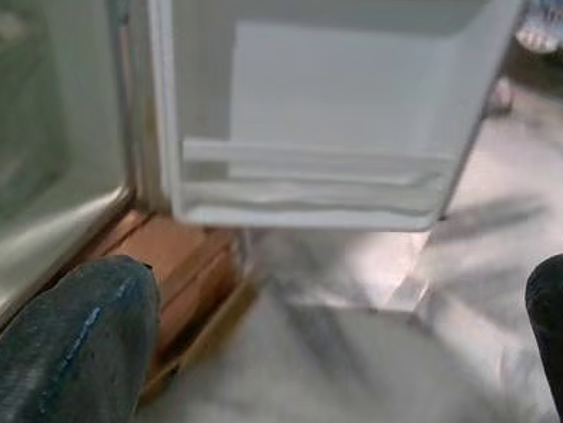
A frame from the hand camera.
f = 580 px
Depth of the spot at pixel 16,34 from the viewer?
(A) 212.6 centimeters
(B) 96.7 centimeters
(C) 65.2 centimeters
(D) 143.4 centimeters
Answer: (C)
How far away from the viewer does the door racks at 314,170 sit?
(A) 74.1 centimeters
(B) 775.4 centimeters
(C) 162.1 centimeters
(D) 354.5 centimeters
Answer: (A)
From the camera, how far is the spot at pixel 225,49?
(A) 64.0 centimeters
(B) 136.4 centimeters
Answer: (A)
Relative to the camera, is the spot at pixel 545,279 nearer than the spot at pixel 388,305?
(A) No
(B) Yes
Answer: (B)
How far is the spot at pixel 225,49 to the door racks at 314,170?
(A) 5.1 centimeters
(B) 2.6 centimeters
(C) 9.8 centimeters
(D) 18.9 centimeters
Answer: (D)
